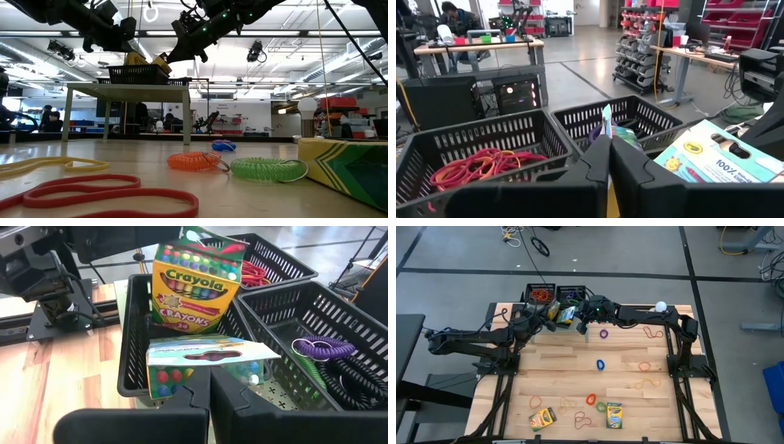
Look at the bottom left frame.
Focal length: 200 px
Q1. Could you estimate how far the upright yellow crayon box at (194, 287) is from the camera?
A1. about 6.7 in

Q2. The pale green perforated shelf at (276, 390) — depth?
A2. about 7.6 in

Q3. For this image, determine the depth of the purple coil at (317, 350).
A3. about 7.8 in

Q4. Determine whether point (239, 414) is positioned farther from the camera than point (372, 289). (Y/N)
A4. N

